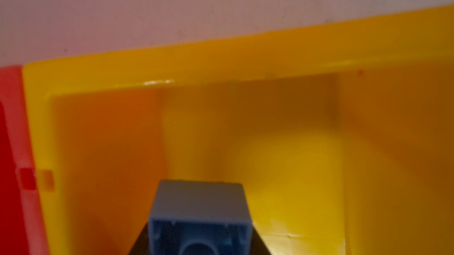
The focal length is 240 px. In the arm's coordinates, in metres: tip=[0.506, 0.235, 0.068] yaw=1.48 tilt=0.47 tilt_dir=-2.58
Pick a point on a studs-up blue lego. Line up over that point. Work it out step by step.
Studs-up blue lego: at (200, 226)
Where the gripper would land: (193, 234)
Offset right in the image ≈ 0.008 m
Offset up in the image ≈ 0.015 m
Image right, in the arm's axes = (cos(yaw), sin(yaw)) = (cos(1.48), sin(1.48)) = (0.091, 0.996)
Image up, in the arm's axes = (-sin(yaw), cos(yaw)) = (-0.996, 0.091)
Move = offset right * image right + offset up * image up = 0.008 * (0.091, 0.996) + 0.015 * (-0.996, 0.091) = (-0.014, 0.009) m
Goal = tip + move = (0.506, 0.235) + (-0.014, 0.009) = (0.492, 0.244) m
Length of the move = sqrt((-0.014)^2 + 0.009^2) = 0.017 m
Already lined up (within 0.02 m)? 0.017 < 0.02, so yes
